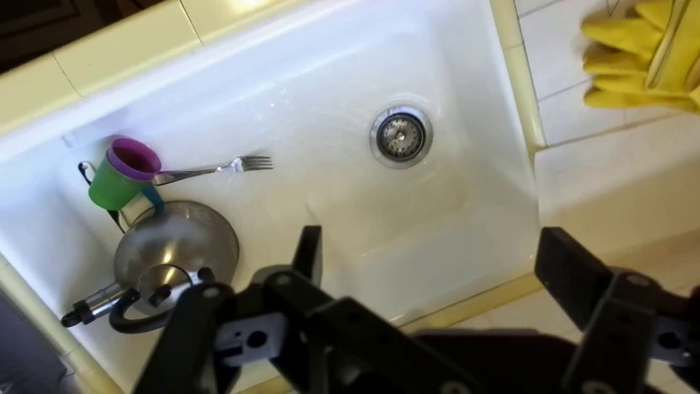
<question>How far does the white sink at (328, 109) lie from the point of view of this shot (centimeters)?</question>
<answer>The camera is 66.5 centimeters from the white sink at (328, 109).</answer>
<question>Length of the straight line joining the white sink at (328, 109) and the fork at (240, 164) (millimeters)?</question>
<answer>Straight line: 177 millimeters.</answer>
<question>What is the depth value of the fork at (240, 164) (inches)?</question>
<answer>The camera is 26.9 inches from the fork at (240, 164).</answer>
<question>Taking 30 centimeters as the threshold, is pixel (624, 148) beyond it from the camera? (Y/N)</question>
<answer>Y</answer>
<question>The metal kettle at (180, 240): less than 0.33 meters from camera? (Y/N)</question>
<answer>N</answer>
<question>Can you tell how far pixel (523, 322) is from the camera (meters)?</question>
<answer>It's roughly 0.587 meters from the lens.</answer>
